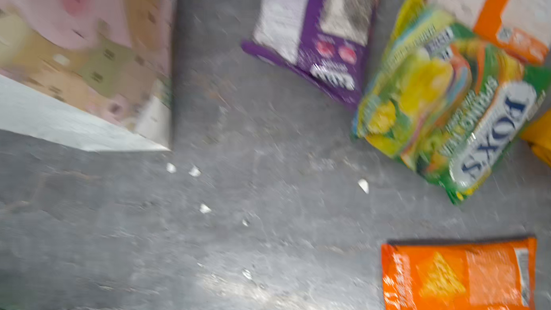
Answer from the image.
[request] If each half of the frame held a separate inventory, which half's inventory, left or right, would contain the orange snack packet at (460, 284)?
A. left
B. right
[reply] B. right
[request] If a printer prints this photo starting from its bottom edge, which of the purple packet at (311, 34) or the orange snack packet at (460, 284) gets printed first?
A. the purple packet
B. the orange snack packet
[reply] B. the orange snack packet
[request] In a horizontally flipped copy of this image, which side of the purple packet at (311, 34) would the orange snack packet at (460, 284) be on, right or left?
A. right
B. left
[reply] B. left
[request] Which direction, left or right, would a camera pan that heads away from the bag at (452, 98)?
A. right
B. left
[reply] B. left
